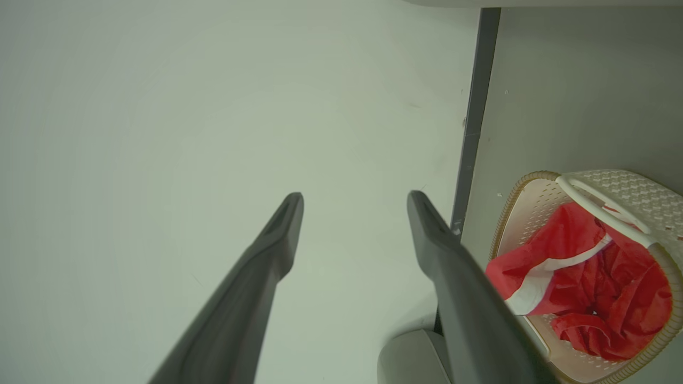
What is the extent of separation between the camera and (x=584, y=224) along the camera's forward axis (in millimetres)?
359

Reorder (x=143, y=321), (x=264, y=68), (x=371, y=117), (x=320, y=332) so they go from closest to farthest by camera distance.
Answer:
(x=264, y=68), (x=371, y=117), (x=143, y=321), (x=320, y=332)

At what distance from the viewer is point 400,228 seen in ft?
2.644

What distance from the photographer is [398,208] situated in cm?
75.6

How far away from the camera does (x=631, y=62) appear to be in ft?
1.049

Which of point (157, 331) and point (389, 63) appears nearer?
point (389, 63)

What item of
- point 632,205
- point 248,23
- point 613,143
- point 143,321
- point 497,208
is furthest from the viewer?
point 143,321

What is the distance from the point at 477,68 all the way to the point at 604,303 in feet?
1.556

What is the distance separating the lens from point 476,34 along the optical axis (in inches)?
20.70

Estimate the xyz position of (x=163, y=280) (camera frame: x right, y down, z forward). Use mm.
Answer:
(-483, 247, 696)

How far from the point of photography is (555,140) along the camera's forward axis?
0.457 meters

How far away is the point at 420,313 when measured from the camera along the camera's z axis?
3.757 ft

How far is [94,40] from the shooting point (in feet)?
1.288

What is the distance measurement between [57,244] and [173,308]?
1.100 feet

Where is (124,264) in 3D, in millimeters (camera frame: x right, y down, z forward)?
(-542, 189, 636)

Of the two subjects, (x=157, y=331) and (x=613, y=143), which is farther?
(x=157, y=331)

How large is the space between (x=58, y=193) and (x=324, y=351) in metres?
1.069

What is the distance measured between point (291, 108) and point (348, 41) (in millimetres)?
163

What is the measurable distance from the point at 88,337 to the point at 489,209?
120.9 centimetres

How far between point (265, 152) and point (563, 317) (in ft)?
1.945

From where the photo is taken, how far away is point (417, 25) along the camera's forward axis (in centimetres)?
49.1

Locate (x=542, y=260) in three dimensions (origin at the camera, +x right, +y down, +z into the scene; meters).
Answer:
(0.298, 0.107, 0.388)

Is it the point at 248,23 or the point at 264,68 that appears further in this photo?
the point at 264,68
